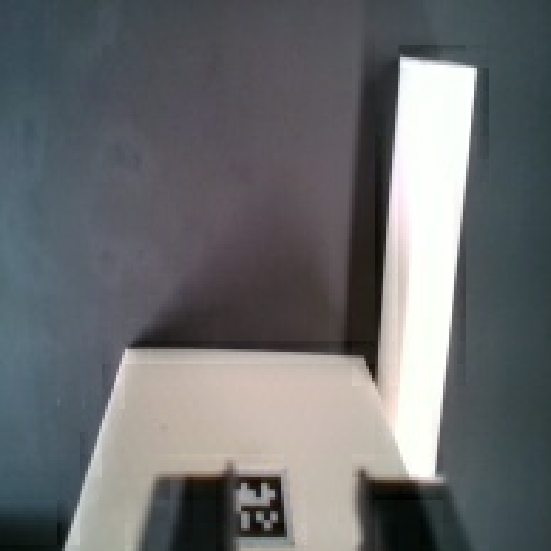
Roughly how far is pixel (95,120) from pixel (362,313) in the actual scene? In mm, please.
137
Check which of pixel (106,97) and pixel (532,276) is farther from the camera.
pixel (532,276)
the depth at pixel (362,313)? In mm, please.
228
is pixel (95,120) further away than 100 millimetres from cam
Yep.
Need depth of pixel (407,379) from the camera. In mm, please.
203
how far away is pixel (197,339) from the camera in this shot
In mm, please.
222
Is pixel (393,58) more distant from the camera than 380 millimetres?
Nope.
